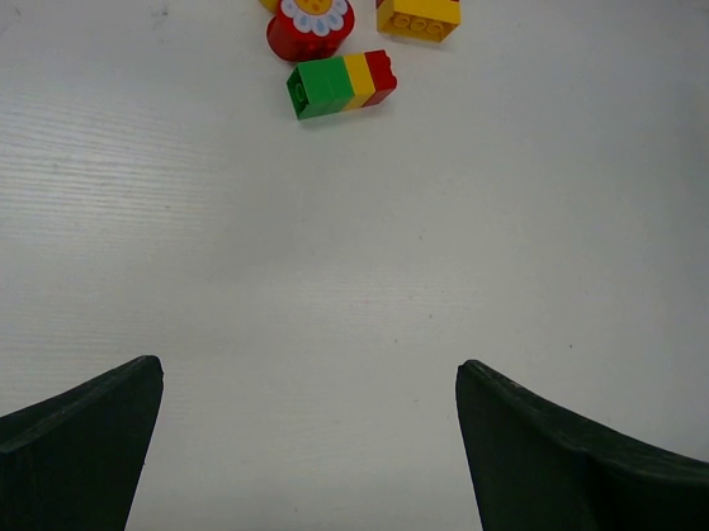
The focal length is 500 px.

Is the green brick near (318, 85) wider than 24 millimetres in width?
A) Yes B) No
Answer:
A
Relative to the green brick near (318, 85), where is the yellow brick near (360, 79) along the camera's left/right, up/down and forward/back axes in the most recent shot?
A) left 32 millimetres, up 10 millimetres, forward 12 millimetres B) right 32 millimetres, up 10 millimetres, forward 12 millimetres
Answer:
B
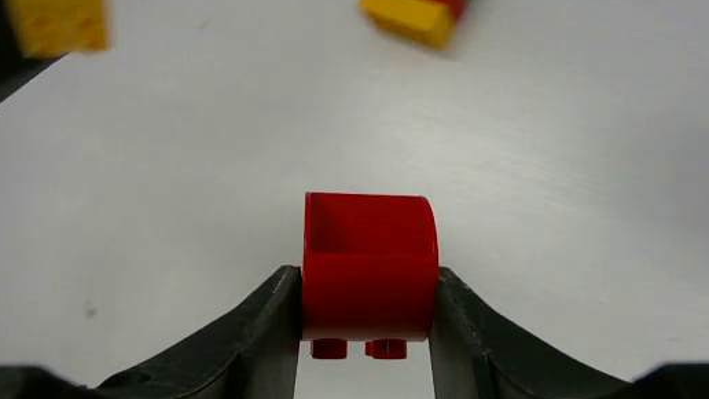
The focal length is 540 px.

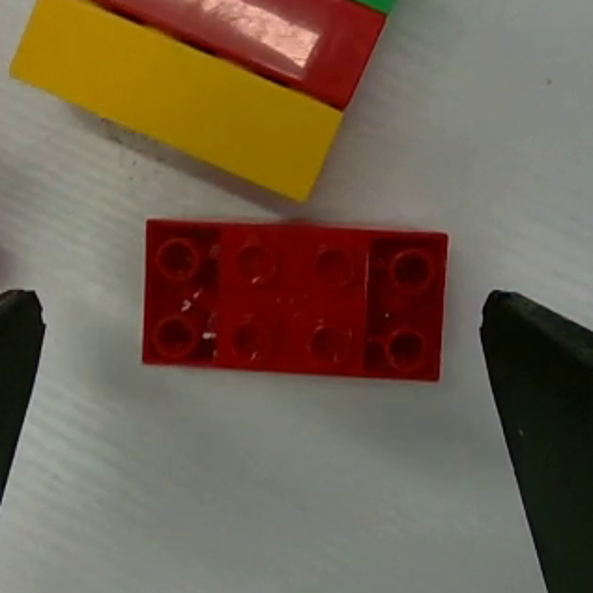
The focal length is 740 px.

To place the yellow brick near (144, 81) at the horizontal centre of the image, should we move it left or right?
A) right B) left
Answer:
A
